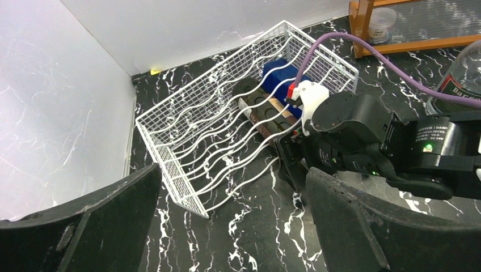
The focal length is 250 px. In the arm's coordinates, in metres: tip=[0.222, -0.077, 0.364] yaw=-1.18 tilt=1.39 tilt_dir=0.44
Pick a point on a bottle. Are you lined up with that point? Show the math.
Bottle: pixel (460, 84)
Spot straight below the gripper: (282, 237)
Offset right in the image ≈ 0.307 m
Offset up in the image ≈ 0.204 m
Image right, in the arm's axes = (cos(yaw), sin(yaw)) = (cos(-1.18), sin(-1.18)) = (0.381, -0.925)
Image up, in the arm's axes = (-sin(yaw), cos(yaw)) = (0.925, 0.381)
Move = offset right × image right + offset up × image up = 0.307 × (0.381, -0.925) + 0.204 × (0.925, 0.381) = (0.306, -0.206) m
Goal = tip + move = (0.222, -0.077) + (0.306, -0.206) = (0.528, -0.283) m
Length of the move = √(0.306² + (-0.206)²) = 0.369 m
Lined up (within 0.02 m)? 0.369 ≥ 0.02, so no
